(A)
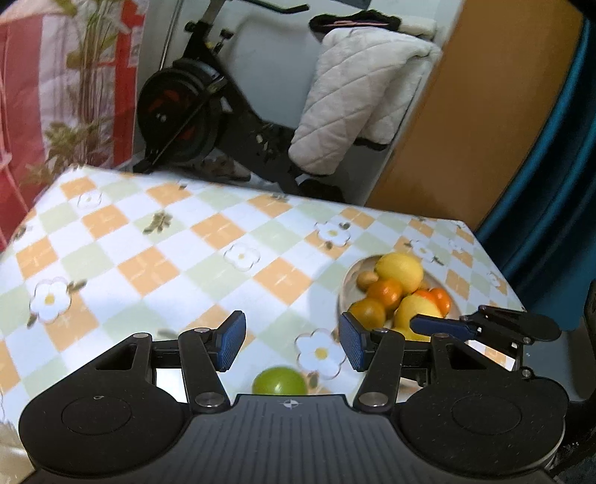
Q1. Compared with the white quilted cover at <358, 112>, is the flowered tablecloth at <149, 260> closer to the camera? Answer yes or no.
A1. Yes

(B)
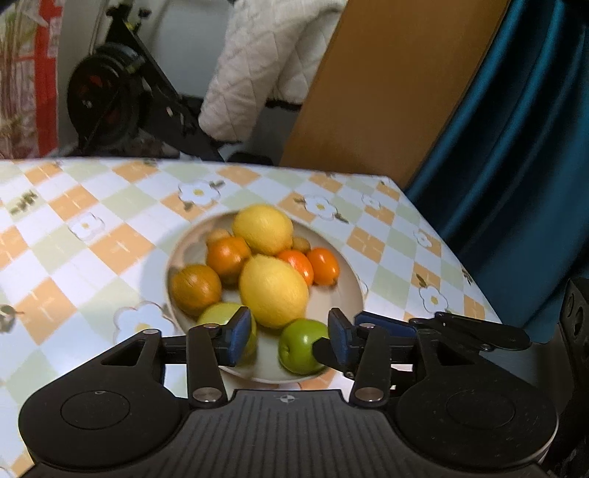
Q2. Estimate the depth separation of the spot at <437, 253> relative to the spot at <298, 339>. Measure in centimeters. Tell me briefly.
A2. About 24.0 cm further away.

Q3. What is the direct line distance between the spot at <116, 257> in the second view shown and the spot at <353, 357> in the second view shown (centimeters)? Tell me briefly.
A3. About 24.6 cm apart.

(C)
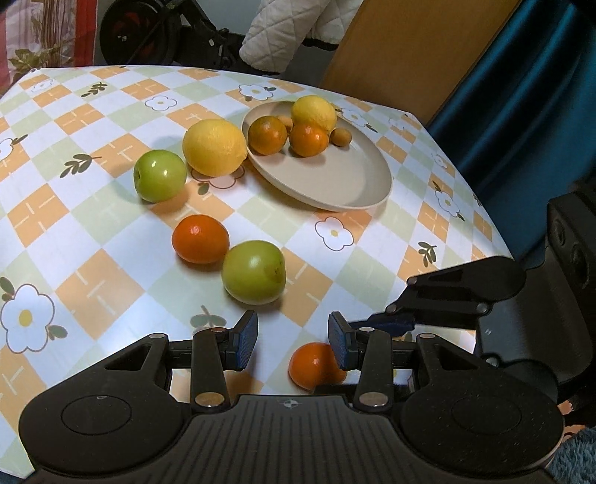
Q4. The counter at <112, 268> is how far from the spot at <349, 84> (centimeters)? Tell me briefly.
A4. roughly 68.2 cm

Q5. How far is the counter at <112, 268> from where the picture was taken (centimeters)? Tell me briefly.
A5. Looks like 18.2 cm.

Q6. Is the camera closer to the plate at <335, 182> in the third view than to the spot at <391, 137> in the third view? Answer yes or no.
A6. Yes

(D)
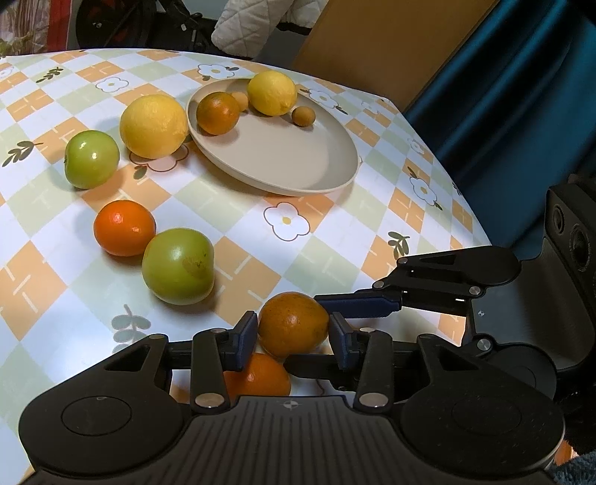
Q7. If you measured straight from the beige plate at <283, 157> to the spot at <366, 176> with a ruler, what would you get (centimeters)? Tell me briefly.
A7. roughly 11.6 cm

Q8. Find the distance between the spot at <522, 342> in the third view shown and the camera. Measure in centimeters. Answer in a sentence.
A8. The spot at <522, 342> in the third view shown sits about 10.6 cm away.

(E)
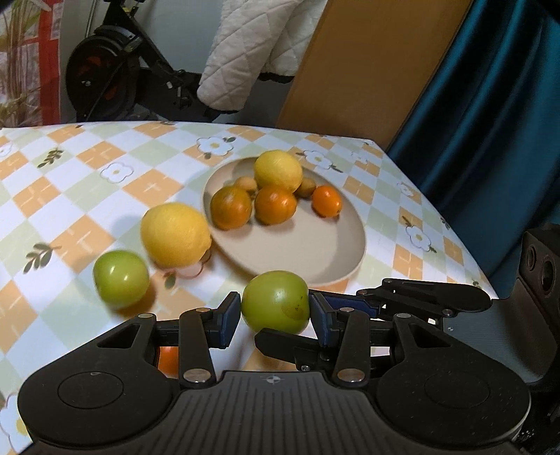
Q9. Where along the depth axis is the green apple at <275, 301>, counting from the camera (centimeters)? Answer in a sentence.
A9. It's about 14.4 cm away.

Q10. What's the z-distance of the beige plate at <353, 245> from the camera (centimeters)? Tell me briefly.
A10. Somewhere near 30.0 cm.

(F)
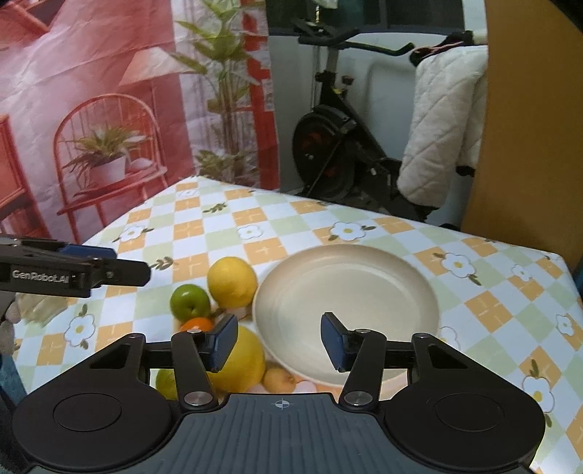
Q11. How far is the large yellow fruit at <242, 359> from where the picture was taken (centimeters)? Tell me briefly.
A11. 20.2 cm from the camera.

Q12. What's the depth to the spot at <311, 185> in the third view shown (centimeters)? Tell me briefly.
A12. Roughly 30.0 cm from the viewpoint.

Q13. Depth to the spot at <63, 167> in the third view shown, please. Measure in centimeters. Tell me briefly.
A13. Looks like 20.3 cm.

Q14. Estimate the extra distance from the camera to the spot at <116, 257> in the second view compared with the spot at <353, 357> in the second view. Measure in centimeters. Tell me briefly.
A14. Around 13.9 cm deeper.

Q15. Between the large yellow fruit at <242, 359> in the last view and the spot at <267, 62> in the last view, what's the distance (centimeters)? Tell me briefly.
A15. Around 112.5 cm, point to point.

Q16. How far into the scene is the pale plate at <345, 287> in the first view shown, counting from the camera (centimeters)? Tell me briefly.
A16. Around 31.7 cm.

